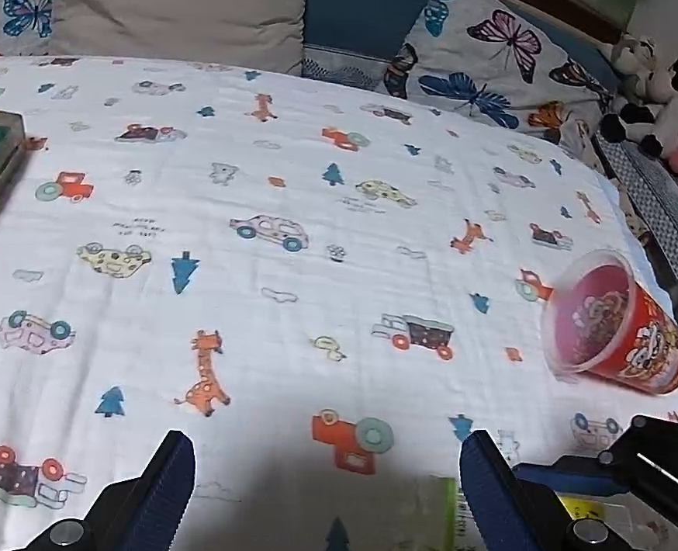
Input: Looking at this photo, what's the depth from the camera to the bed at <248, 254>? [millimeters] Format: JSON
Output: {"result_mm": 308}
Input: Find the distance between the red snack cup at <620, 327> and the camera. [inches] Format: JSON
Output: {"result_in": 10.6}
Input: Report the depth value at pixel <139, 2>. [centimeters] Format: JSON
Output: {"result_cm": 84.2}
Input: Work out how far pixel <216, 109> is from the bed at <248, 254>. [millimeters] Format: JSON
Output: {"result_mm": 185}
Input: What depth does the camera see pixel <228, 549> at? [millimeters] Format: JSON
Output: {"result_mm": 188}
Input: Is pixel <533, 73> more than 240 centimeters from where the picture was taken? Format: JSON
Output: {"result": false}
